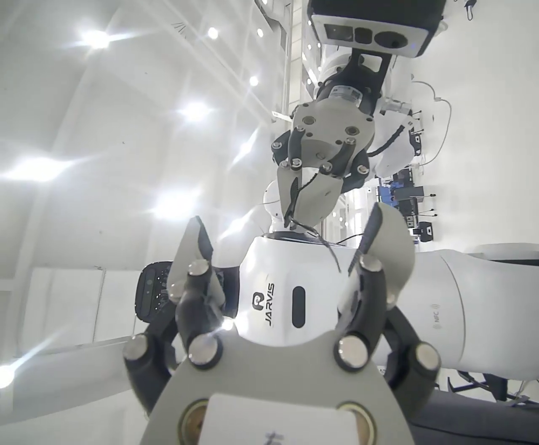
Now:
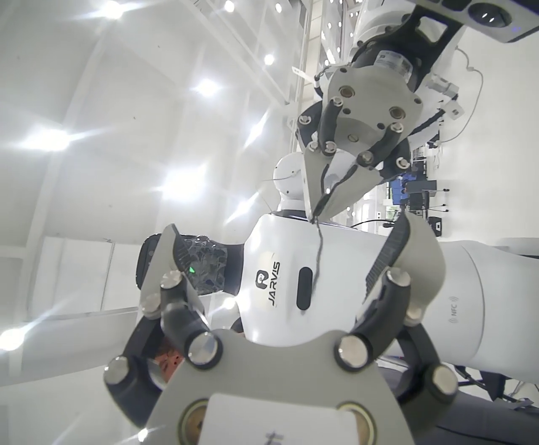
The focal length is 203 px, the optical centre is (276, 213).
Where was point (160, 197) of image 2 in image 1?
[152, 221]
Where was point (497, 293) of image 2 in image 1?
[475, 298]
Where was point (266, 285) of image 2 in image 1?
[262, 307]
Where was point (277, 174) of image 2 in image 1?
[267, 198]
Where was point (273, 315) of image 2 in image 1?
[271, 335]
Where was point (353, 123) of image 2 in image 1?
moved
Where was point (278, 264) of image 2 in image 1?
[272, 285]
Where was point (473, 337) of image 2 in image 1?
[458, 341]
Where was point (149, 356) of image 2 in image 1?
on the gripper
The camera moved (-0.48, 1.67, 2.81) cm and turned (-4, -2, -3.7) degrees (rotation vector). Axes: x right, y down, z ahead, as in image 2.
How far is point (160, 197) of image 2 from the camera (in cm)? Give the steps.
Same point in image 1: (152, 221)
Lens distortion: too large to triangulate
Depth by eye ~ 411.4 cm
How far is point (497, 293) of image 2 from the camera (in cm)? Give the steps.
Same point in image 1: (475, 298)
Lens distortion: too large to triangulate
Depth by eye ~ 26.8 cm
